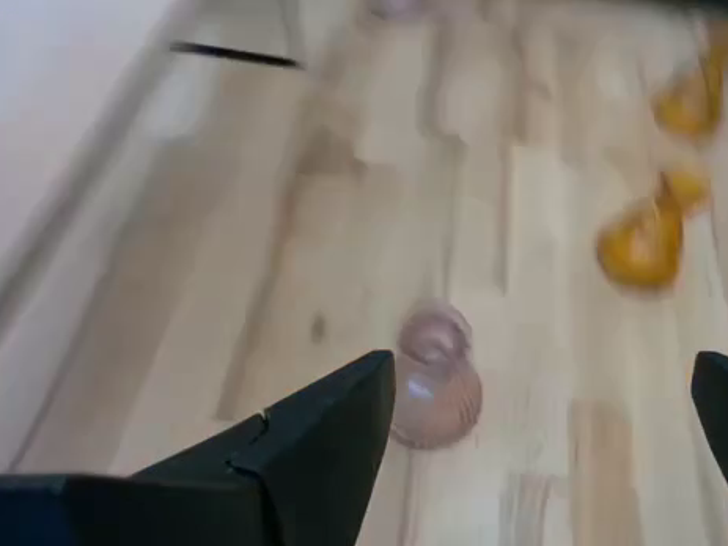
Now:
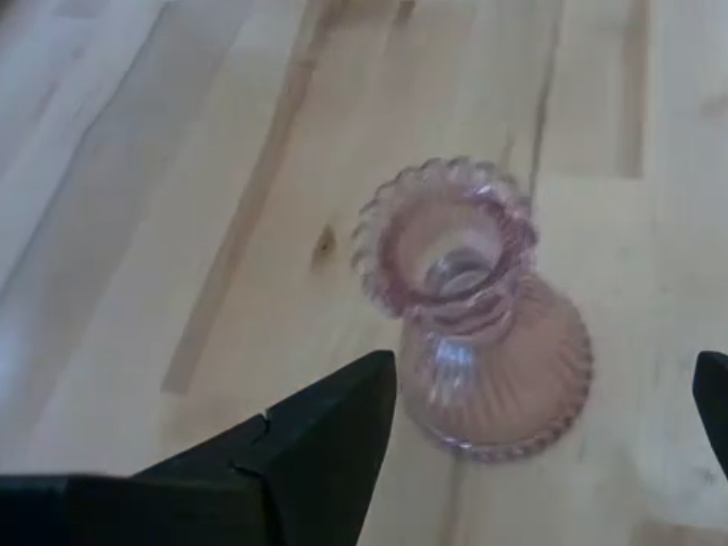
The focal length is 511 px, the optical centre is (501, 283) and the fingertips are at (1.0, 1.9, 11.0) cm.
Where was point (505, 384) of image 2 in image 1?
[441, 407]
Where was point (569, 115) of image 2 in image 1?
[466, 252]
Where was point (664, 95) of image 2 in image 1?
[519, 242]
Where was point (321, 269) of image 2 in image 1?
[319, 340]
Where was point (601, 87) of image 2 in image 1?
[483, 235]
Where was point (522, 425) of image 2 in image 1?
[449, 427]
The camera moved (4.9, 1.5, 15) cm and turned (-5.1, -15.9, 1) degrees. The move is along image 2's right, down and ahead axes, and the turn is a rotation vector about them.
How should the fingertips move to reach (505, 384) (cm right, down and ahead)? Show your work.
Same point in image 1: (441, 407)
Lens distortion: small
Without the rotation = (441, 407) rotated by (5.1, 15.9, -1) degrees = (585, 360)
Parallax in x = 585 - 505 = 80 px
Pixels from centre = 585 - 501 = 84 px
Depth = (focal length × move right - pixels from centre × move ahead) / parallax = (511 × 4.9 - 84 × 15) / 80 = (2503.9 - 1260) / 80 = 1243.9 / 80 = 15.5 cm
Right of the camera = (x - centre x) × depth / focal length = (505 - 501) × 15.5 / 511 = 0.1 cm
Down from the camera = (y - centre y) × depth / focal length = (384 - 283) × 15.5 / 511 = 3.1 cm
From the fingertips = (right, down, depth) - fingertips = (0.1, 3.1, 15.5) - (1.0, 1.9, 11.0) = (-0.9, 1.2, 4.5) cm
Between the fingers? no
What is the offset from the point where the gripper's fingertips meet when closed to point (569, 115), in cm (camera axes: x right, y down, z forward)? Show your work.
Same point in image 1: (466, 252)
Lens distortion: small
Without the rotation = (466, 252) rotated by (5.1, 15.9, -1) degrees = (609, 204)
Parallax in y = 204 - 115 = 89 px
Pixels from centre = 204 - 283 = -79 px
Depth = (focal length × move down - pixels from centre × move ahead) / parallax = (511 × 1.5 - (-79) × 15) / 89 = (766.5 - (-1185)) / 89 = 1951.5 / 89 = 21.9 cm
Right of the camera = (x - centre x) × depth / focal length = (569 - 501) × 21.9 / 511 = 2.9 cm
Down from the camera = (y - centre y) × depth / focal length = (115 - 283) × 21.9 / 511 = -7.2 cm
From the fingertips = (right, down, depth) - fingertips = (2.9, -7.2, 21.9) - (1.0, 1.9, 11.0) = (1.9, -9.1, 10.9) cm
Between the fingers? no
